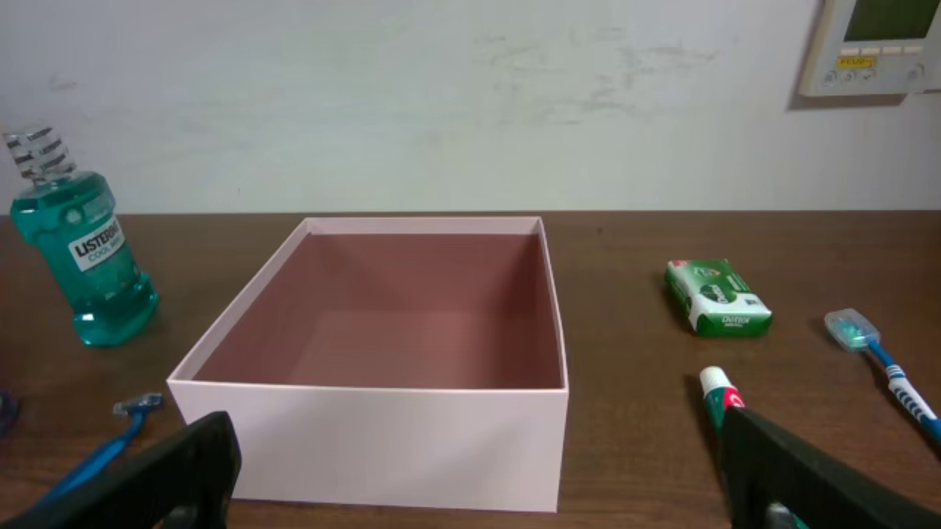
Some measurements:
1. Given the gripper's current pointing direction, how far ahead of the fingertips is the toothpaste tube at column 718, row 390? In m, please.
0.174
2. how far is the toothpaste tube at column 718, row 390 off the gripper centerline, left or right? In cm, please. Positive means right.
16.2
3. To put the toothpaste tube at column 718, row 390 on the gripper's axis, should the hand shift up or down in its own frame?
down
